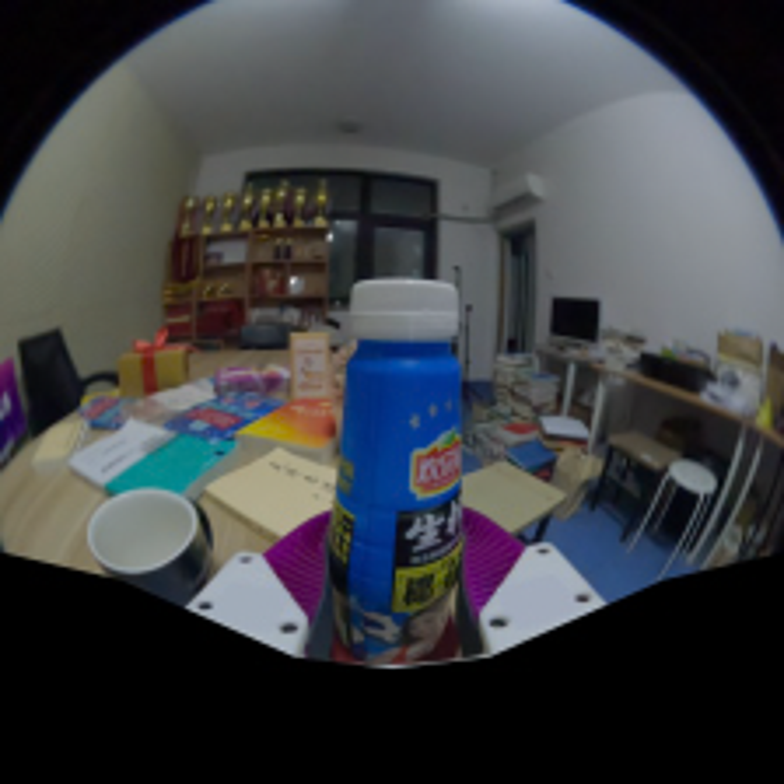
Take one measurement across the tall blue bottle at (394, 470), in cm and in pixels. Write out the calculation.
Actual size ≈ 3.7 cm
Edges: (342, 467), (461, 474)
Apparent size = √((461 - 342)² + (474 - 467)²) = 119 px
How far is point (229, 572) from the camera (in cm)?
7.6
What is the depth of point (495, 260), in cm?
357.5
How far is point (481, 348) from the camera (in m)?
3.799
